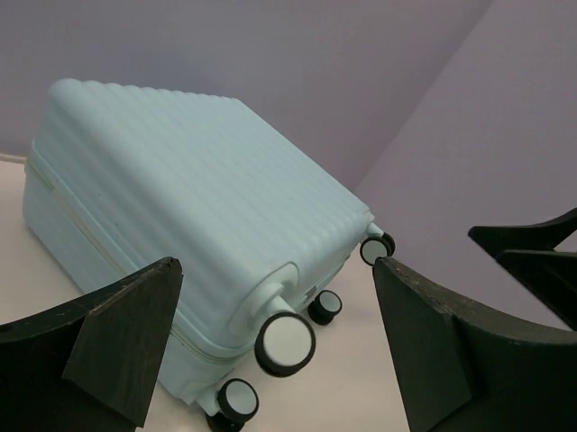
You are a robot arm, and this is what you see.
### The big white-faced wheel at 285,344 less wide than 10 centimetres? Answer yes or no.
Yes.

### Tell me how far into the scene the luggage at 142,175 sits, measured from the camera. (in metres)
0.387

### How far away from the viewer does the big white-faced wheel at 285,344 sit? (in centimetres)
32.6

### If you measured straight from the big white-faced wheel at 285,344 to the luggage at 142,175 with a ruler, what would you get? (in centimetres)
23.5

